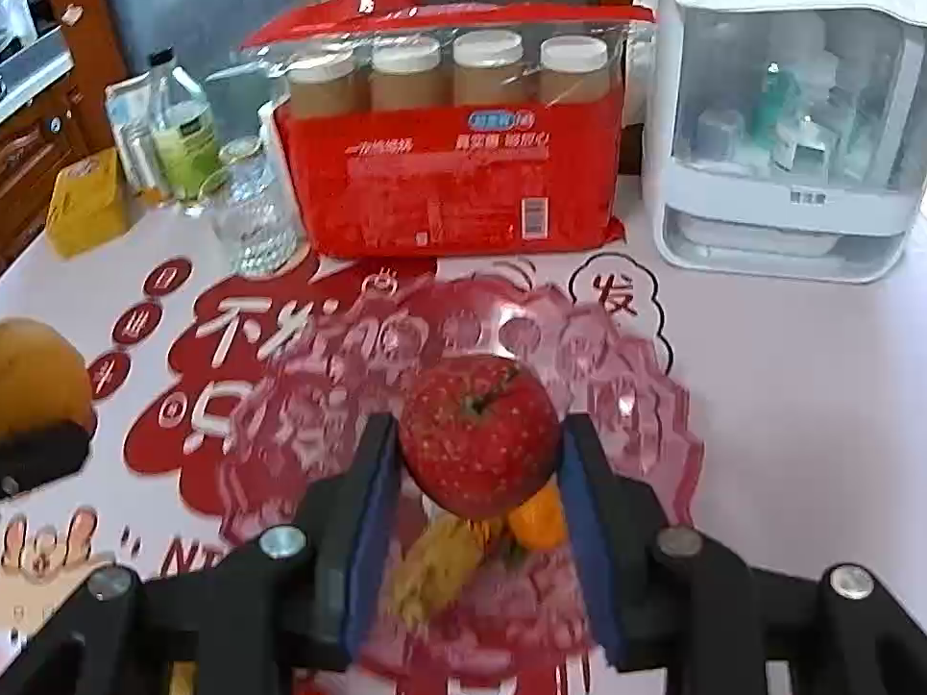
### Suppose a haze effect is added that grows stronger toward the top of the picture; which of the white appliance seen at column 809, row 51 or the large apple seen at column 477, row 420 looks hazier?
the white appliance

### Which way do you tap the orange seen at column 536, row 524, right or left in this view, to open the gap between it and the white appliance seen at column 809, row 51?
left

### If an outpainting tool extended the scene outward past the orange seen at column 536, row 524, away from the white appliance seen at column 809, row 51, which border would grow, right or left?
left

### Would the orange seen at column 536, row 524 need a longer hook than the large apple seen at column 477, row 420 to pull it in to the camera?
yes

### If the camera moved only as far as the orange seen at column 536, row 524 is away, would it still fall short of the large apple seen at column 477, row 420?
no

